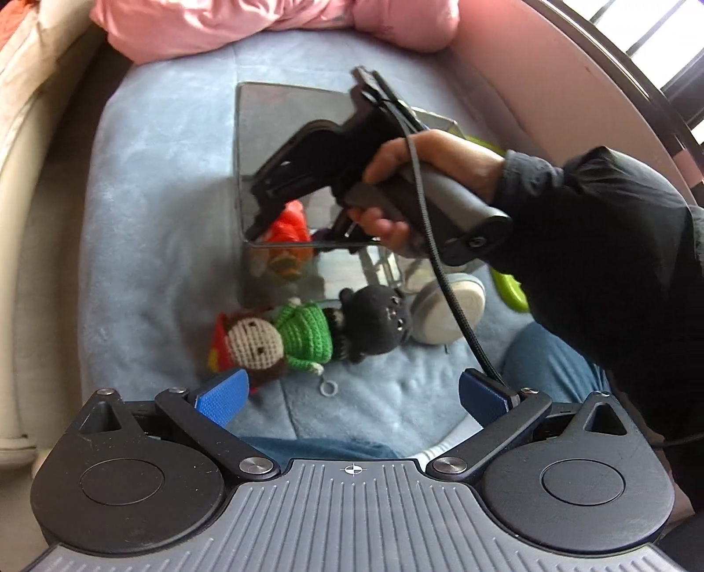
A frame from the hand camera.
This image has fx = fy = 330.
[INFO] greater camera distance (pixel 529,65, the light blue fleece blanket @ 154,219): Pixel 529,65.
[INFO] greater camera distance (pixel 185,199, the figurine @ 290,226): Pixel 185,199.
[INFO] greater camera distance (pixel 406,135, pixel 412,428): Pixel 412,428.
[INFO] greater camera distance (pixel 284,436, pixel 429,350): Pixel 429,350.
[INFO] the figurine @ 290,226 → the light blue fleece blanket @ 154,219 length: 0.172 m.
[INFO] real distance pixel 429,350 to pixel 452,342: 0.031 m.
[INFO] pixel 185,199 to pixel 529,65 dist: 0.774 m.
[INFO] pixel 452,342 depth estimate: 0.393 m.
